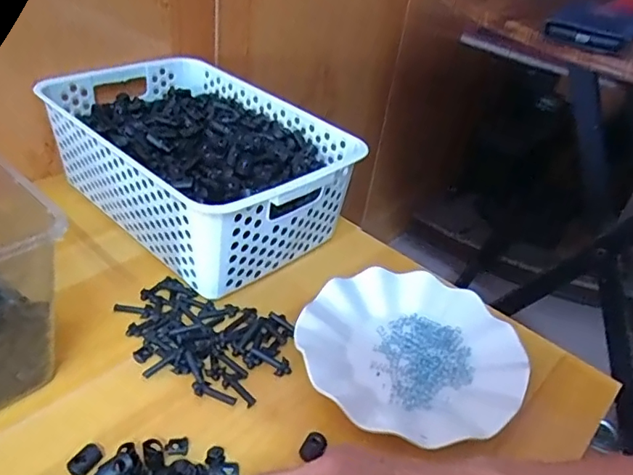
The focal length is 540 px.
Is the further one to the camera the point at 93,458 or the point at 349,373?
the point at 349,373

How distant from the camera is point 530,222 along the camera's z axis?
1.42 meters

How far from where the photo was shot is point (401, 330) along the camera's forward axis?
486mm

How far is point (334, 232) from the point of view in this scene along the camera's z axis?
58.3 cm

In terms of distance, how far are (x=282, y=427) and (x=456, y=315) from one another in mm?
196

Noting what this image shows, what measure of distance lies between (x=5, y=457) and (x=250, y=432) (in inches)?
6.24

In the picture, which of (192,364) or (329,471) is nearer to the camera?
(329,471)

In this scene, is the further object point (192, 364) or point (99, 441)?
point (192, 364)

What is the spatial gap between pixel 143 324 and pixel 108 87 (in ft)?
1.00

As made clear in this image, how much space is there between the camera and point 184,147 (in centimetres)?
53.7

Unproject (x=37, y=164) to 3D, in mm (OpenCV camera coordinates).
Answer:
(-313, -82, 608)

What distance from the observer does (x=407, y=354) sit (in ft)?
1.52

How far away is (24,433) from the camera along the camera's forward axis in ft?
1.20

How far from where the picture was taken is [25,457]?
35.2 centimetres

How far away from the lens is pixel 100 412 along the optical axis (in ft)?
1.28

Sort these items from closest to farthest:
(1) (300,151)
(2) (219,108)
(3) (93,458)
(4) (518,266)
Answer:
(3) (93,458) < (1) (300,151) < (2) (219,108) < (4) (518,266)

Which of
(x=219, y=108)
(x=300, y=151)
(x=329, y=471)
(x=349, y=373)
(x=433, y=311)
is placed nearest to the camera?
(x=329, y=471)

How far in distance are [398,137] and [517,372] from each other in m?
0.93

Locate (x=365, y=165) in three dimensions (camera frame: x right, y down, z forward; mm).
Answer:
(130, -190, 1443)

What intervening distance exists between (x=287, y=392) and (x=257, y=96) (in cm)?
34.5

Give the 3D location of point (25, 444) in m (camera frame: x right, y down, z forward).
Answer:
(-0.192, 0.137, 0.358)

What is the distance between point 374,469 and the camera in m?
0.28

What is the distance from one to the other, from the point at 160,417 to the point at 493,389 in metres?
0.26
